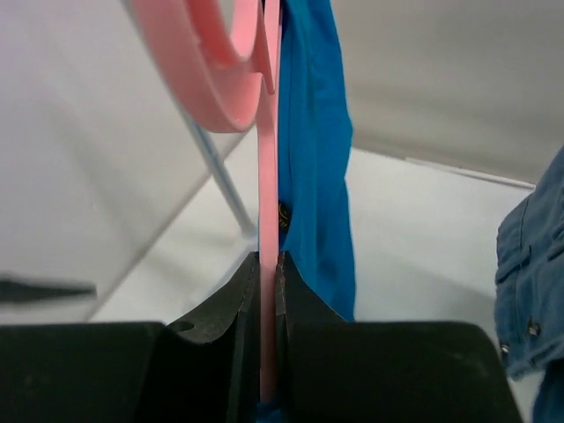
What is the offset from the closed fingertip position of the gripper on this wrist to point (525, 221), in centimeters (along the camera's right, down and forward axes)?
(22.3, -1.2, 16.1)

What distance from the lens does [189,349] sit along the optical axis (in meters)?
0.041

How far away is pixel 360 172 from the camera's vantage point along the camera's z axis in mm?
739

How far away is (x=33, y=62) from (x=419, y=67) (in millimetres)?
585

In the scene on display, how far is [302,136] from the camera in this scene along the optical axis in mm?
149

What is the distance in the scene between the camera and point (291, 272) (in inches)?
4.48

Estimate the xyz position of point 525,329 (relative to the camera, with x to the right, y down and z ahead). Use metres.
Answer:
(0.175, 0.083, 0.249)

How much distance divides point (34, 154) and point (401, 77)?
610 millimetres

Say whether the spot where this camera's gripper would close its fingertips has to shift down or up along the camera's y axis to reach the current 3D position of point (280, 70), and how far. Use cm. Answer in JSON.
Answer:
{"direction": "up", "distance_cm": 7.8}

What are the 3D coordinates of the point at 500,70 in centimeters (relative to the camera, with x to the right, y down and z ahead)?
(33.0, -21.8, 52.2)

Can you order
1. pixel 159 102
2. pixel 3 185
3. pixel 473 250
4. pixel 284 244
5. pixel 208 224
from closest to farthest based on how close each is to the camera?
pixel 284 244 < pixel 3 185 < pixel 473 250 < pixel 159 102 < pixel 208 224

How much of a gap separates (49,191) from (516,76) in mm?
737

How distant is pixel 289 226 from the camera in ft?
0.472

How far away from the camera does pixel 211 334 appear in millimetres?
67

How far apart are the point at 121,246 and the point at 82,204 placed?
0.127 meters

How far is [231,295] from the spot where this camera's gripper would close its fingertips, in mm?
55

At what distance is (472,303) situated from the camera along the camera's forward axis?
1.749 feet

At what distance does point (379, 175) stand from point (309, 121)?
23.51 inches

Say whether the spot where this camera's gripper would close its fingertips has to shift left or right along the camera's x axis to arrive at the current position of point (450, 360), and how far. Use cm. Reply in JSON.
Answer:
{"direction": "right", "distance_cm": 2.0}

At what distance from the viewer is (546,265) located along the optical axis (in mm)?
242

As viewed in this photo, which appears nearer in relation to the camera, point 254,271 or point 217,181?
point 254,271

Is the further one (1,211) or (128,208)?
(128,208)

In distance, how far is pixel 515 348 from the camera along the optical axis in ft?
0.845

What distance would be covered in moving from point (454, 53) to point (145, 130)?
544mm

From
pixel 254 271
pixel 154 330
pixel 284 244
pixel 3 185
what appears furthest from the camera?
pixel 3 185

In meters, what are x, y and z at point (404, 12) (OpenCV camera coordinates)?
(0.187, -0.312, 0.534)

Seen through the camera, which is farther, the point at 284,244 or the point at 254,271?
the point at 284,244
